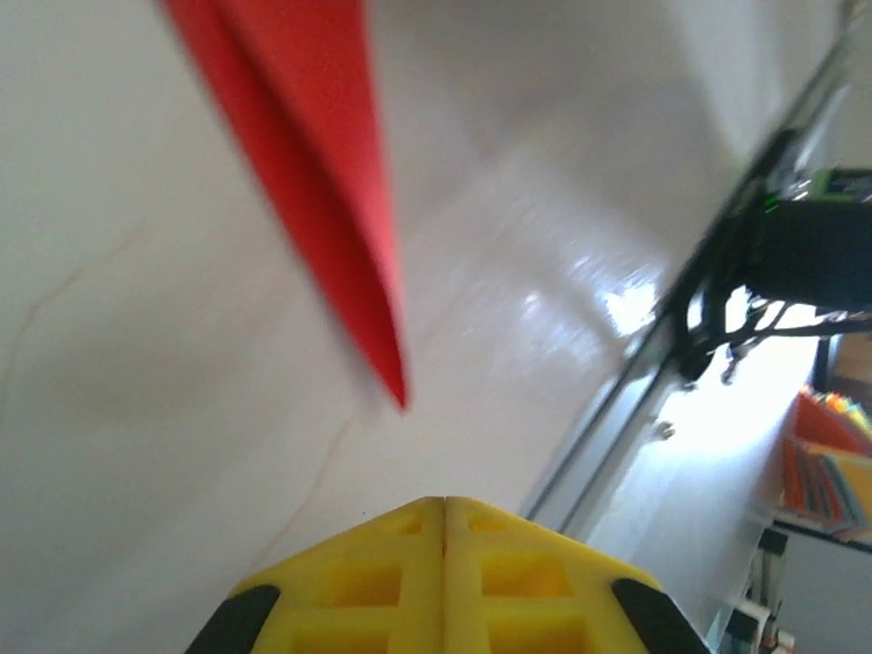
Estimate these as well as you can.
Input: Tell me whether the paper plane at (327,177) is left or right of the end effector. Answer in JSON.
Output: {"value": "left"}
